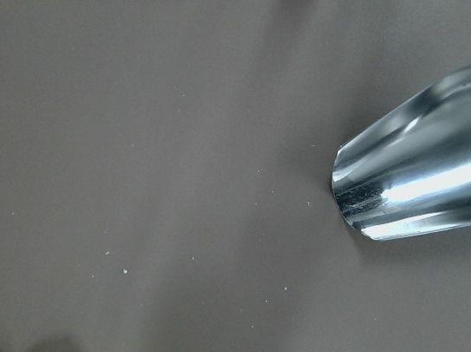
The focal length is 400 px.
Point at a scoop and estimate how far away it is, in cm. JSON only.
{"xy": [456, 158], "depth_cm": 26.6}
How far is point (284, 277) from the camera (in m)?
0.288
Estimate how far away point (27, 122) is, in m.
0.315
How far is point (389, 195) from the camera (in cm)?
27.5
